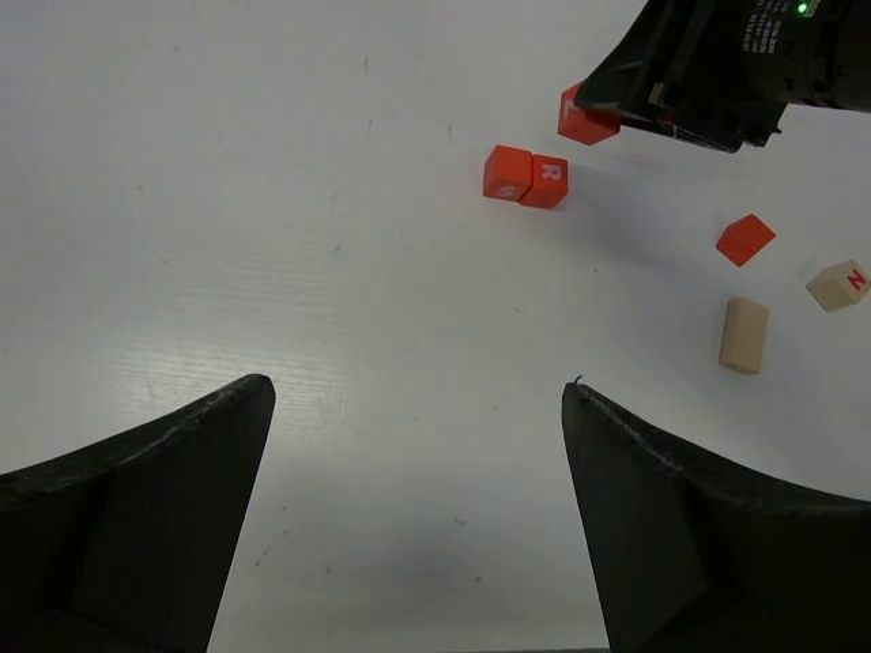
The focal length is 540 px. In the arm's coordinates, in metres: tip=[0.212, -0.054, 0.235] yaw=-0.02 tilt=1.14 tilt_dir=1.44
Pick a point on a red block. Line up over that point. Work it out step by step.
Red block: at (585, 125)
Spot straight below the gripper: (347, 434)
Offset right in the image ≈ 0.134 m
Offset up in the image ≈ 0.191 m
Image right, in the arm's axes = (cos(yaw), sin(yaw)) = (cos(-0.02), sin(-0.02)) = (1.000, -0.020)
Image up, in the arm's axes = (-sin(yaw), cos(yaw)) = (0.020, 1.000)
Move = offset right × image right + offset up × image up = 0.134 × (1.000, -0.020) + 0.191 × (0.020, 1.000) = (0.138, 0.188) m
New position = tip + move = (0.212, -0.054) + (0.138, 0.188) = (0.350, 0.134) m
Length of the move = √(0.138² + 0.188²) = 0.233 m
Lined up already (within 0.02 m)? 0.233 ≥ 0.02, so no
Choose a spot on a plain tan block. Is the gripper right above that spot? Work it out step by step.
Plain tan block: at (742, 350)
Spot straight below the gripper: (347, 434)
Offset right in the image ≈ 0.316 m
Offset up in the image ≈ 0.072 m
Image right, in the arm's axes = (cos(yaw), sin(yaw)) = (cos(-0.02), sin(-0.02)) = (1.000, -0.020)
Image up, in the arm's axes = (-sin(yaw), cos(yaw)) = (0.020, 1.000)
Move = offset right × image right + offset up × image up = 0.316 × (1.000, -0.020) + 0.072 × (0.020, 1.000) = (0.317, 0.066) m
New position = tip + move = (0.212, -0.054) + (0.317, 0.066) = (0.529, 0.012) m
Length of the move = √(0.317² + 0.066²) = 0.324 m
Lined up (within 0.02 m)? 0.324 ≥ 0.02, so no
